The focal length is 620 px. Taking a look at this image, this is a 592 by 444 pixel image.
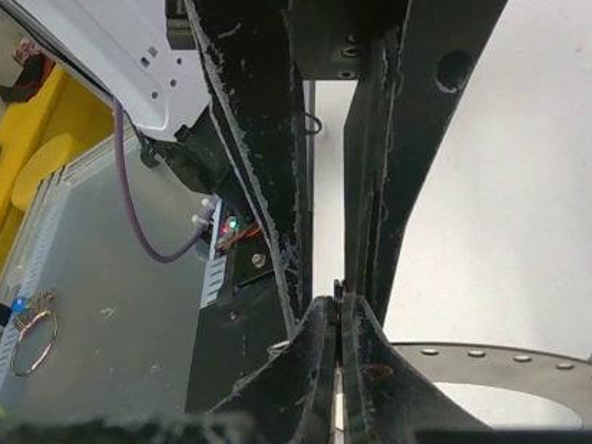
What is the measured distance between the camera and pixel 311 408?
0.081 meters

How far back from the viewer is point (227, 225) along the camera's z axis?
652mm

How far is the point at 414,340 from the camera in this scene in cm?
43.4

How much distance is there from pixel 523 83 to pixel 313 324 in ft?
1.495

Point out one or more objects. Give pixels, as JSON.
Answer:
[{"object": "loose wire ring", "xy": [35, 338]}]

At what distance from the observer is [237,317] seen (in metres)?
0.568

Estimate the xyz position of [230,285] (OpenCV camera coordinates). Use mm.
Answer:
(-63, 62, 603)

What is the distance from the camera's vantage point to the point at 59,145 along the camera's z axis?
103.79 inches

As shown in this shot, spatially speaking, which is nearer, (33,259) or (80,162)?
(33,259)

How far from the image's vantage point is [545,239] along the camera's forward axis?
1.363ft

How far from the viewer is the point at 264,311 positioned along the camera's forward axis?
21.66 inches

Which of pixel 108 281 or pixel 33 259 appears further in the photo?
pixel 33 259

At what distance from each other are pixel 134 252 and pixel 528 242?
49.4 centimetres

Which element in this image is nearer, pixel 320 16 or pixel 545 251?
pixel 320 16

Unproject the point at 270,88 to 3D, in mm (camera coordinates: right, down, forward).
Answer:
(-5, -27, 128)

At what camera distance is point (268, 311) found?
54.7 centimetres

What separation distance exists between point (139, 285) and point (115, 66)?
0.933 ft

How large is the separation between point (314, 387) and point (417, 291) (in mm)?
383
